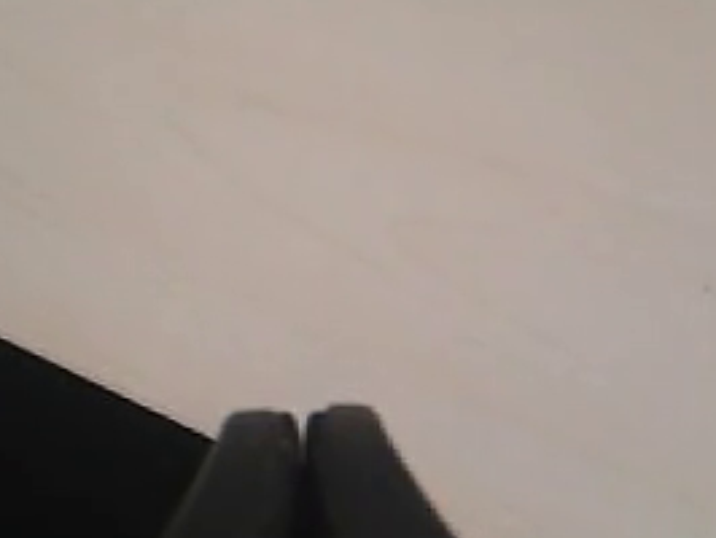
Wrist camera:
Would you say point (219,496) or point (545,52) is farther from the camera? Answer: point (545,52)
From the camera, how far is point (663,302), in cm? Answer: 25.4
Which is closer to where the photo was taken from, point (82,98) or point (698,165)? Answer: point (698,165)
What is the depth value of point (173,342), in cm? Answer: 29.0
depth of point (477,213)
I need it in cm. Answer: 26.3
I'd like to know the distance between point (698,165) and point (173,342). I need it in cm. Answer: 11.7
Could you work out the distance between point (477,213) and point (82,98), in cm? Answer: 9.3
